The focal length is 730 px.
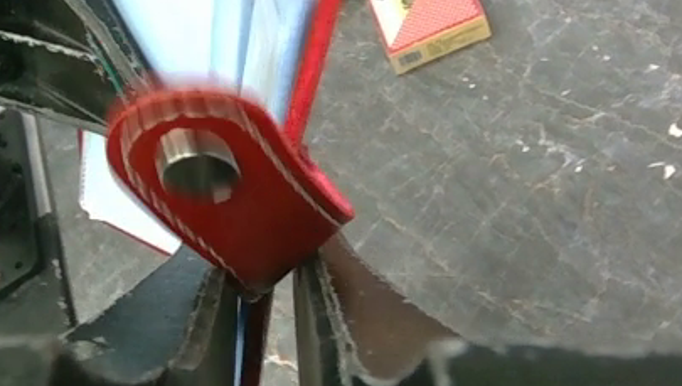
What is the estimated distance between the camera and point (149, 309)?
0.088 meters

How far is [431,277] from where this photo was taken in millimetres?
391

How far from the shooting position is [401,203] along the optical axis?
0.423 meters

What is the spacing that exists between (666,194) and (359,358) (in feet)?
1.109

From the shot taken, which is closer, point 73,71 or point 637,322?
point 73,71

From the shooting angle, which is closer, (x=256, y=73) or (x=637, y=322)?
(x=256, y=73)

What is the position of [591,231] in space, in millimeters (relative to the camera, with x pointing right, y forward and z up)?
(123, 374, -18)

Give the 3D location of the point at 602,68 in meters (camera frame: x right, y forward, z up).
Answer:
(0.148, 0.425, 0.072)

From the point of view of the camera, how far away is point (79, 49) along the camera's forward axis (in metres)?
0.205

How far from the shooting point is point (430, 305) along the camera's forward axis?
0.382 meters

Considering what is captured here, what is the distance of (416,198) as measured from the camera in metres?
0.422

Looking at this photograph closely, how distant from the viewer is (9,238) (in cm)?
51.5

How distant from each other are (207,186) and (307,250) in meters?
0.022

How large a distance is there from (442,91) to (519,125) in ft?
0.188

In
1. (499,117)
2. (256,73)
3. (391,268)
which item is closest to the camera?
(256,73)

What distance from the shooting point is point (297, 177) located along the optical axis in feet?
0.333

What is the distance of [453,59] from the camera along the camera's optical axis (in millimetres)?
471

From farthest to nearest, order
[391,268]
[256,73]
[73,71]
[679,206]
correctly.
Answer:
[391,268]
[679,206]
[73,71]
[256,73]

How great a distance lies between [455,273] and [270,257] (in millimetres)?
289

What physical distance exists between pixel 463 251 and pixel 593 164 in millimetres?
82

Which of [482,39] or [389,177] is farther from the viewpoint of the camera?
[482,39]

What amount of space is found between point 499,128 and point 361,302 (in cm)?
35.0

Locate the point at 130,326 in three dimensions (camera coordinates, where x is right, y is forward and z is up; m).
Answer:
(-0.024, 0.082, -0.015)
